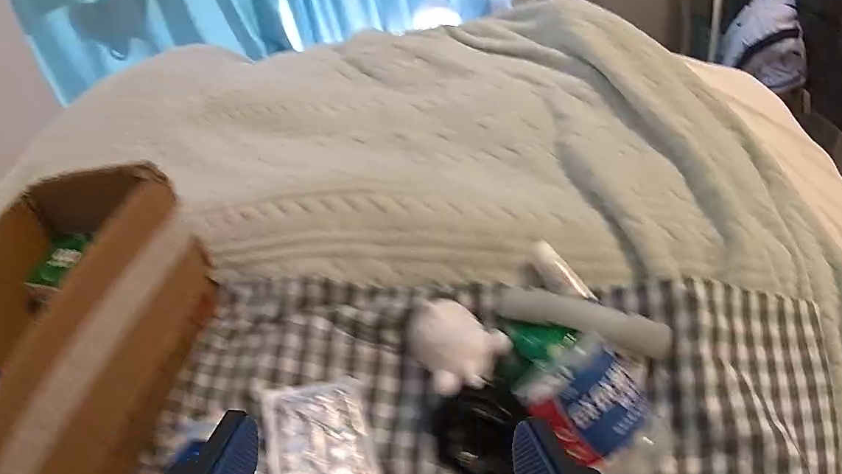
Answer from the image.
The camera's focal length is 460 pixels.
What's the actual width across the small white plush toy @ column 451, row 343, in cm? 4.8 cm.
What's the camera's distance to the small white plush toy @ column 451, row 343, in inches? 11.2 in.
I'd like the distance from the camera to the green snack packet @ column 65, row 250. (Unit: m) 0.371 m.
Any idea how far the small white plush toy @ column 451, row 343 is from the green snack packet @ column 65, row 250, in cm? 38.0 cm.
